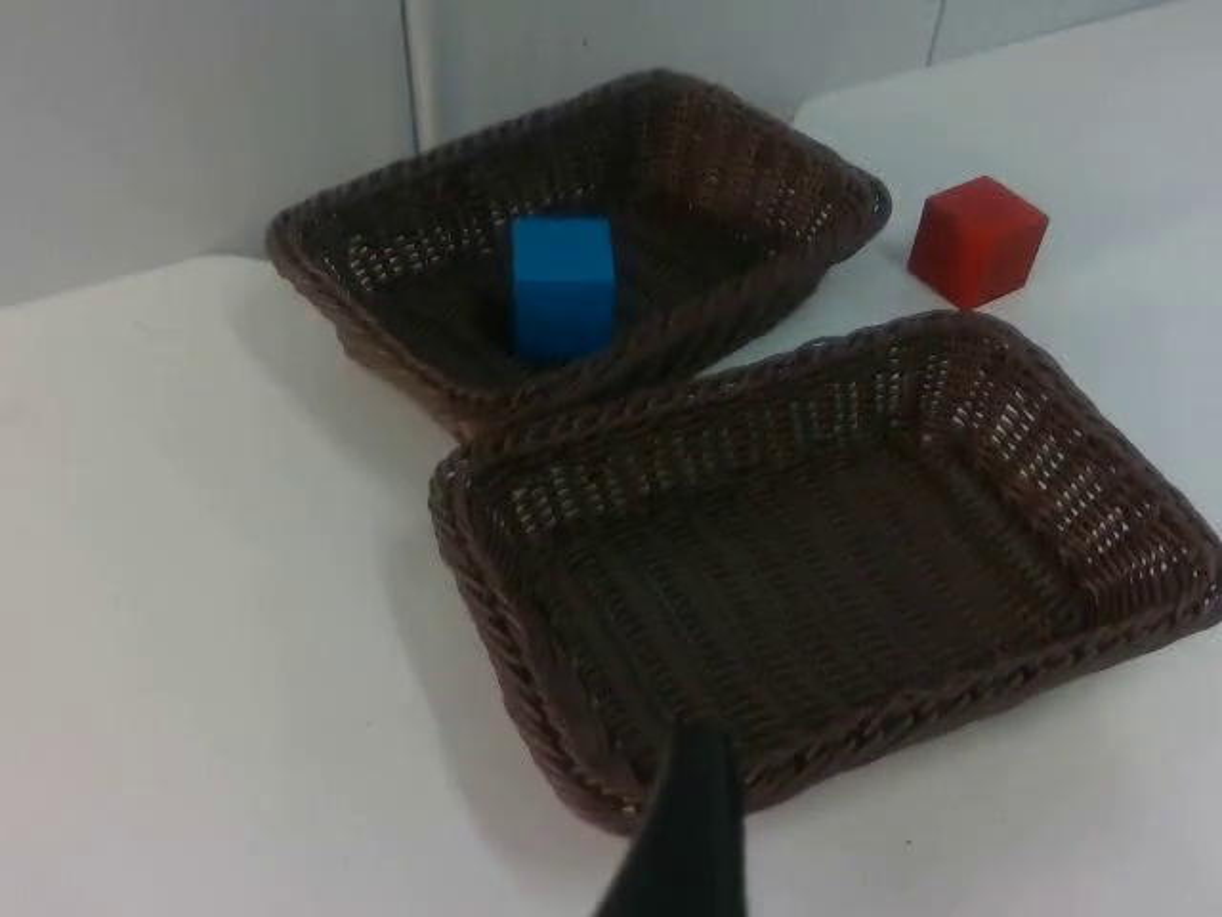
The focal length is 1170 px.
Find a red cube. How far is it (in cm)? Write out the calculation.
Pixel: (982, 234)
Endpoints: (924, 208), (1027, 278)
Size in the image = √((1027 − 924)² + (278 − 208)²) = 125 px
Physical size ≈ 7.5 cm
Distance from the camera = focal length × physical size / size in the image = 1170 × 7.5 / 125 = 70.2 cm
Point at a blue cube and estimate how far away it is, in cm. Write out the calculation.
Pixel: (562, 256)
Endpoints: (515, 289), (614, 288)
Size in the image = √((614 − 515)² + (289 − 288)²) = 99 px
Physical size ≈ 4.8 cm
Distance from the camera = focal length × physical size / size in the image = 1170 × 4.8 / 99 = 56.7 cm
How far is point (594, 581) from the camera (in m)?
0.510
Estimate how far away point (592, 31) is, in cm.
70.0
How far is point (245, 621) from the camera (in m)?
0.504
